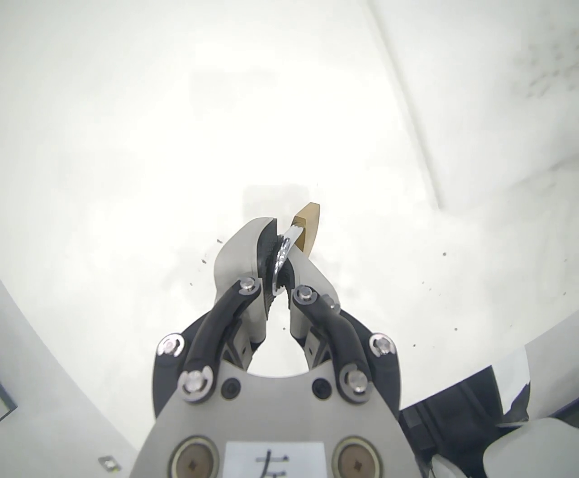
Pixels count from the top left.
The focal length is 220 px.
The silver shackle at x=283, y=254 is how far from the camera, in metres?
About 0.110 m
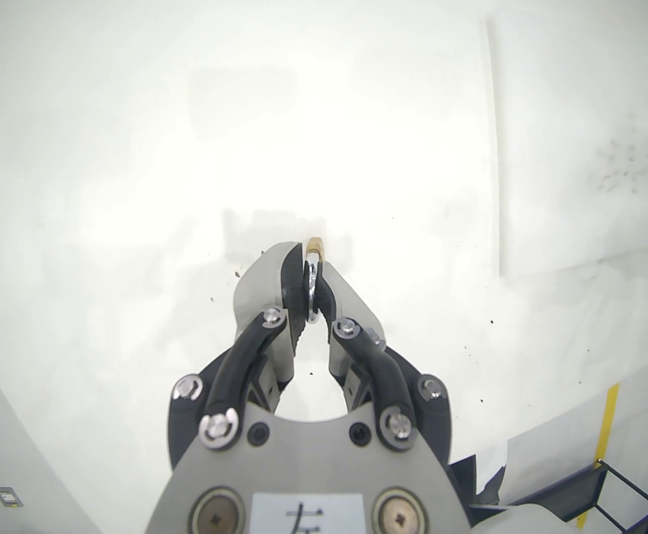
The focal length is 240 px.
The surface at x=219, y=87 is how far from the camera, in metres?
About 0.141 m
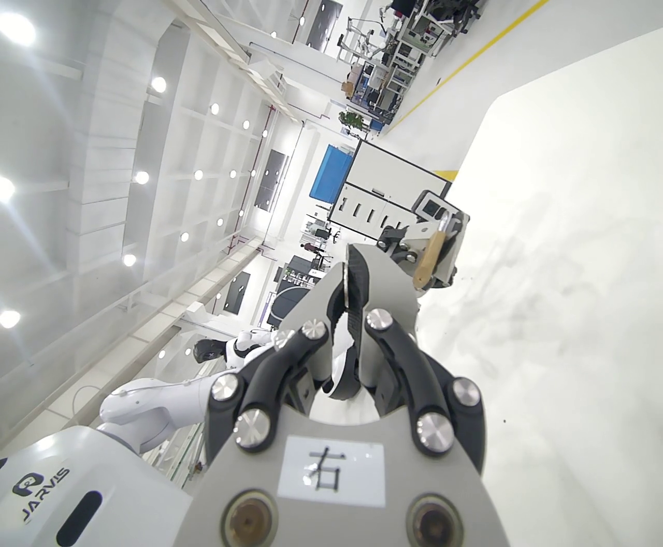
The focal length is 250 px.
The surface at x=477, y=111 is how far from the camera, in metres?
About 2.096 m
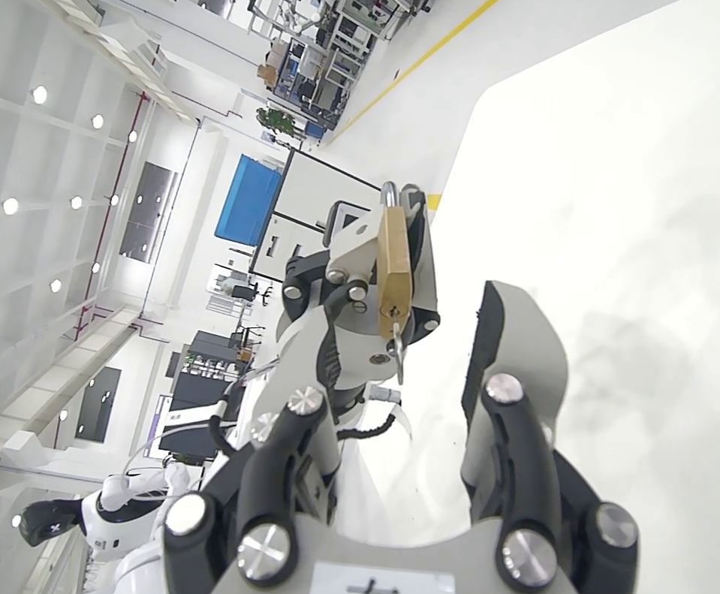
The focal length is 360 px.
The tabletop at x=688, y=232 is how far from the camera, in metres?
About 0.214 m
